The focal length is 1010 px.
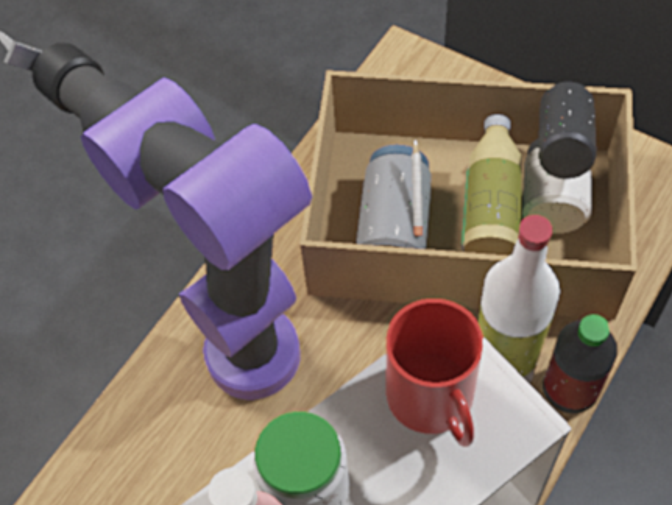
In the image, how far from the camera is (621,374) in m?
2.026

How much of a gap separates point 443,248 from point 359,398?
39.1 cm

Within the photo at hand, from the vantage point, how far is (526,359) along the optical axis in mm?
1101

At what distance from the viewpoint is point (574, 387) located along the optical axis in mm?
1101

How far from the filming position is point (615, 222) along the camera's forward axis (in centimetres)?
125.1

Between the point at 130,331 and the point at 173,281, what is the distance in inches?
5.71

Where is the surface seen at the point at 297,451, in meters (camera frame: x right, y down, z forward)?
(-0.032, 0.161, 0.811)

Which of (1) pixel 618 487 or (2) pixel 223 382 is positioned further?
(1) pixel 618 487

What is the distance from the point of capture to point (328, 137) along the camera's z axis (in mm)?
1308

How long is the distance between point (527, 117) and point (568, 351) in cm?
36.9

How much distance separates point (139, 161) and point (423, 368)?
0.323 m

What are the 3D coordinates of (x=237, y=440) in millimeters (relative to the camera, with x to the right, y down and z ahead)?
(-114, 218, 1163)

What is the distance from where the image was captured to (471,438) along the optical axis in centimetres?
84.0

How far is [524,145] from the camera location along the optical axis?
1.361m

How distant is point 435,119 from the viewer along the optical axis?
133.7 centimetres
